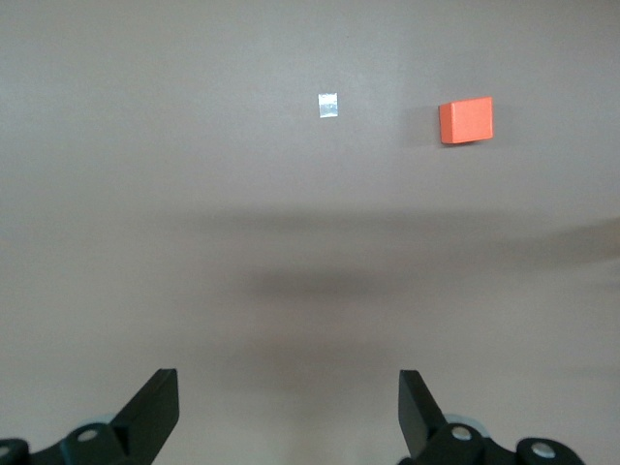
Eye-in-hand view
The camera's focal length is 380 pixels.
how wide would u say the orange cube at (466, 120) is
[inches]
2.4in.
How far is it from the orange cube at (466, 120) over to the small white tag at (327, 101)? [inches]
7.0in.
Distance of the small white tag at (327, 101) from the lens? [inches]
19.6in.
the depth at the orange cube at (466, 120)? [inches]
18.1in.
